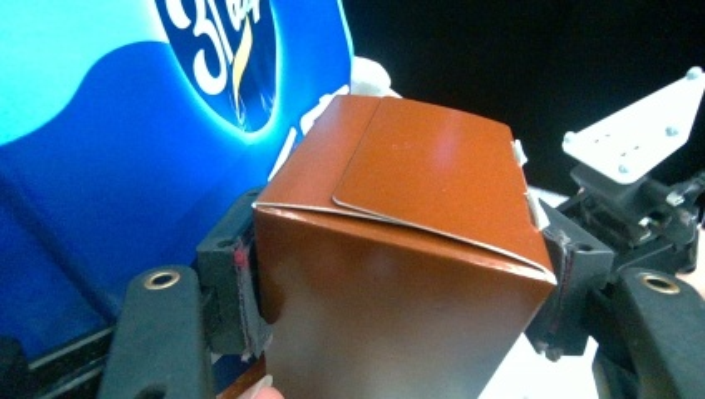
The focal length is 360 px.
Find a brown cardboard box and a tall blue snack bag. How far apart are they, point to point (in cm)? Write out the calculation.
Brown cardboard box: pixel (399, 250), depth ≈ 6.9 cm
Tall blue snack bag: pixel (100, 182), depth ≈ 6.0 cm
Gap in the image plane ≈ 5.3 cm
Depth gap = 6.9 - 6.0 = 0.9 cm
Distance = sqrt(gap in the image plane^2 + depth gap^2) = sqrt(5.3^2 + 0.9^2) = 5.4 cm
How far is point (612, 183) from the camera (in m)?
0.201
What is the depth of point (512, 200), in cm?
8.3
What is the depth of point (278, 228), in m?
0.073
